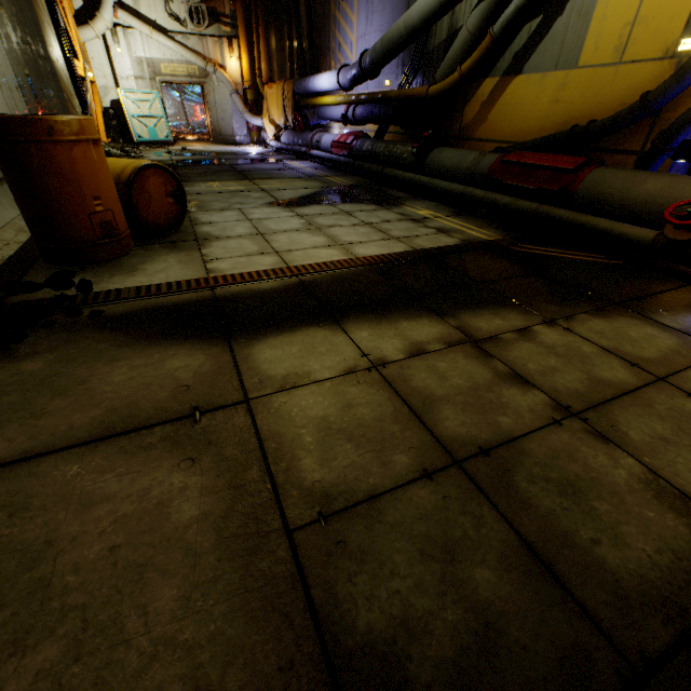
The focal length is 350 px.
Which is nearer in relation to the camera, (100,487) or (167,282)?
(100,487)

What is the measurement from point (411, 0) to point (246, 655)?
1183 cm

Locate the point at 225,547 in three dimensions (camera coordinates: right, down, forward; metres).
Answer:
(-0.41, 0.69, 1.18)

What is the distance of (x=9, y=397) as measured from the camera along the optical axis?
1771 millimetres

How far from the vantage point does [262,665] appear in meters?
0.93

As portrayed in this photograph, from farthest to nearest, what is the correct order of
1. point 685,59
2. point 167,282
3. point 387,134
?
point 387,134 → point 685,59 → point 167,282

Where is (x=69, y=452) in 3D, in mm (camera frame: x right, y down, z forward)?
(-1194, 465, 1495)

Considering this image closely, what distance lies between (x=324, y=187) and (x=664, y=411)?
22.9 feet

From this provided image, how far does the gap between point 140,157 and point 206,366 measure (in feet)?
42.4

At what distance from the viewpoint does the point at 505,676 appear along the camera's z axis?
36.4 inches

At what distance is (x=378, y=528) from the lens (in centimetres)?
125

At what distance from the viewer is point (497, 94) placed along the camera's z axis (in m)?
6.74

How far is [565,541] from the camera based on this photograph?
4.02 ft

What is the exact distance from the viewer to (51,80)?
784 centimetres

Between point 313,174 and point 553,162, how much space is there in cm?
584

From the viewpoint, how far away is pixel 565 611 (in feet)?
3.44

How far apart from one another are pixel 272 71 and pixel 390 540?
66.5 feet

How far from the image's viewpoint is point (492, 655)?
3.14 feet

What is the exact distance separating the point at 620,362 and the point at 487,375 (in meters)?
0.90

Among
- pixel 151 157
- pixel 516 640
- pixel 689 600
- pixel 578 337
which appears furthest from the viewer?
pixel 151 157

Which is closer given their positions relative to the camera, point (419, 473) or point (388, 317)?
point (419, 473)

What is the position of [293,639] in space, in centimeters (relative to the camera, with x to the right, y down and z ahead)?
(-15, 83, 98)

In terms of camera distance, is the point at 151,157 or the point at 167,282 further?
the point at 151,157
